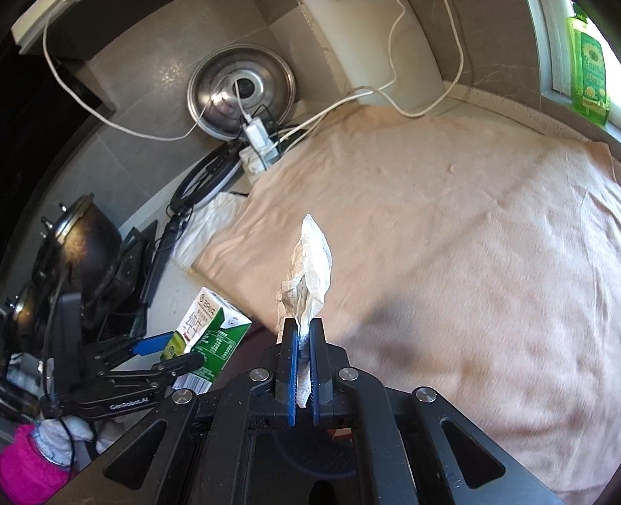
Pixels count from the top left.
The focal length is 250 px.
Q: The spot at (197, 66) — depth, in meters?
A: 0.490m.
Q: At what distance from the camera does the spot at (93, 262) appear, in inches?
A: 14.4in.
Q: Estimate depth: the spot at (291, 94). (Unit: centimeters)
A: 61.9cm.
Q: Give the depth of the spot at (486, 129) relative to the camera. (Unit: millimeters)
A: 334mm.
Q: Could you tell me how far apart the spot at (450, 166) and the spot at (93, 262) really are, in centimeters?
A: 66.6cm.
